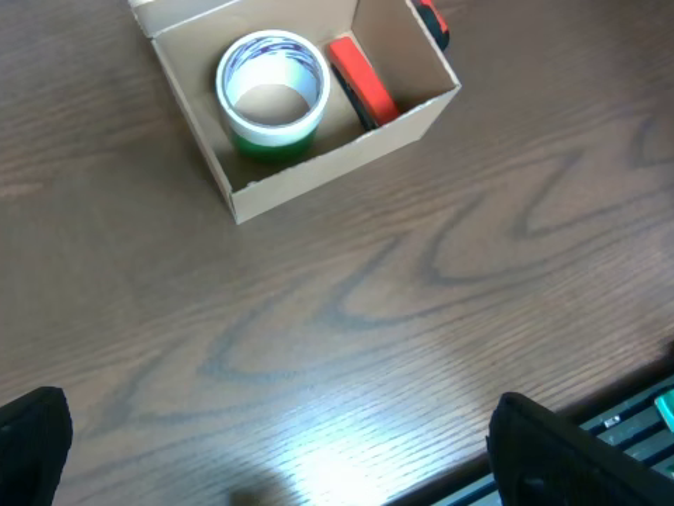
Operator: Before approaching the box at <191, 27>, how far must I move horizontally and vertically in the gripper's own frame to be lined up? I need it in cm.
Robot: 6.5 centimetres left and 7.4 centimetres up.
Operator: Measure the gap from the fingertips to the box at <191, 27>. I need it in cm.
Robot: 33.2 centimetres.
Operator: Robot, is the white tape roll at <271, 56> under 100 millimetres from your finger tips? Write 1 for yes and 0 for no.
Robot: 0
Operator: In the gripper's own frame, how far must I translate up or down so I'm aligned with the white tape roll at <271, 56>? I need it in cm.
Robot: 5.2 centimetres up.
